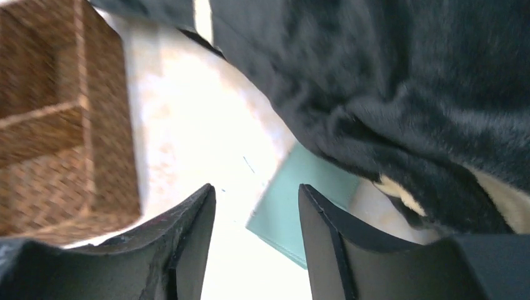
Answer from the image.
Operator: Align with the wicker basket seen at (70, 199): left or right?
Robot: Left.
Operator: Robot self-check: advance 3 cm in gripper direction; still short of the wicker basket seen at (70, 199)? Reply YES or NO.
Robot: YES.
